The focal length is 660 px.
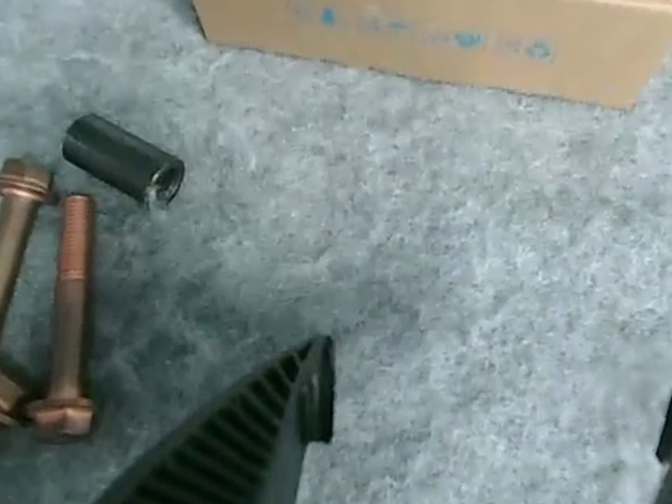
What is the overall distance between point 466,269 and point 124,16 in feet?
0.506

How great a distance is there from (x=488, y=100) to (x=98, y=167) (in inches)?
5.16

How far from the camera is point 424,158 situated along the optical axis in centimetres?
21.9

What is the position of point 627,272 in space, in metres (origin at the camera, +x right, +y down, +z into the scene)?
(0.092, 0.007, 0.203)

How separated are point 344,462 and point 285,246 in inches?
2.67

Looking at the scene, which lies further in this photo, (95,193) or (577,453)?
(95,193)

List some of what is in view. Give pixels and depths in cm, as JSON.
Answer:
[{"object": "cardboard box", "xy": [440, 19], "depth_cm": 19.9}]

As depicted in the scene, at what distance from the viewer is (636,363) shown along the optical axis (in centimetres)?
19.4

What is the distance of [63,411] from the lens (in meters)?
0.189

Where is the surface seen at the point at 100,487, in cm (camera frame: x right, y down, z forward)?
(-6.5, 6.5, 19.2)

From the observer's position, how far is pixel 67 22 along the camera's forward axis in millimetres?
245

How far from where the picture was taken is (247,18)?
0.718 feet

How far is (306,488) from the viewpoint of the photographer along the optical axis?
7.37 inches

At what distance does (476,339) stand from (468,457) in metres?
0.034

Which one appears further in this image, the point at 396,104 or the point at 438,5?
the point at 396,104

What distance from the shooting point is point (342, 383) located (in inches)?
7.76

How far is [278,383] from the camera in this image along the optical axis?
11.1 cm

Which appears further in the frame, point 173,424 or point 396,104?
point 396,104
